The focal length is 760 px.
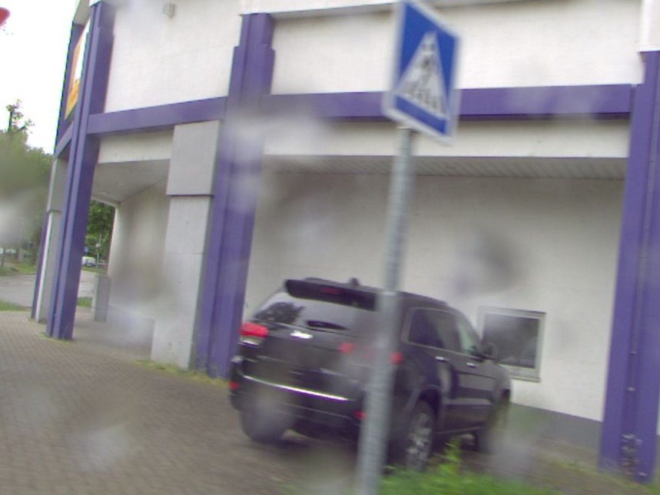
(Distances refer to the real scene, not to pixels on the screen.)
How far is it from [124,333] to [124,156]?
552 centimetres

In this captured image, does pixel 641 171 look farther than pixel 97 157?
No

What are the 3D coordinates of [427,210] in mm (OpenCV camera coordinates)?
(1804, -641, 13911)

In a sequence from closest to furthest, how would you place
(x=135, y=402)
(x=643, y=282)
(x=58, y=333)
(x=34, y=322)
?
(x=135, y=402), (x=643, y=282), (x=58, y=333), (x=34, y=322)

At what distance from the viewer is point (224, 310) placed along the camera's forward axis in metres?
13.1

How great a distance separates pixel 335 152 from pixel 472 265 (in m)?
3.10

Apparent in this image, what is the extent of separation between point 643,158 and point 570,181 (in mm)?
2666

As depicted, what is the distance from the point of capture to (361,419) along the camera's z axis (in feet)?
21.3

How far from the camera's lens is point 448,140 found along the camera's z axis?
4.88 m

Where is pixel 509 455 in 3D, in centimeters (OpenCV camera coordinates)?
(241, 266, 986)

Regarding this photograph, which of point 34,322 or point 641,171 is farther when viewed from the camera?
point 34,322

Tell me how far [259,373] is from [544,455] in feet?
17.3

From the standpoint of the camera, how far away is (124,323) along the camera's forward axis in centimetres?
2043

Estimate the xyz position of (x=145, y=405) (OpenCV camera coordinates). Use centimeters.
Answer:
(-220, 183, 913)

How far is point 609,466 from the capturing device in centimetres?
974

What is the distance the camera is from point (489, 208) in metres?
13.4

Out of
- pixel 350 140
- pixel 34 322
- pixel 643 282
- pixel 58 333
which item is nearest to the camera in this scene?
pixel 643 282

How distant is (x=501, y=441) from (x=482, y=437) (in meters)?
0.48

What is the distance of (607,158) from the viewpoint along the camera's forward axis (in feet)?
35.4

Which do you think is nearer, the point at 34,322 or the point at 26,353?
the point at 26,353

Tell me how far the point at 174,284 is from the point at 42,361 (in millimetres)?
2825

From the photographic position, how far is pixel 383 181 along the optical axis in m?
14.5

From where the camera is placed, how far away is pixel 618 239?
1226 cm
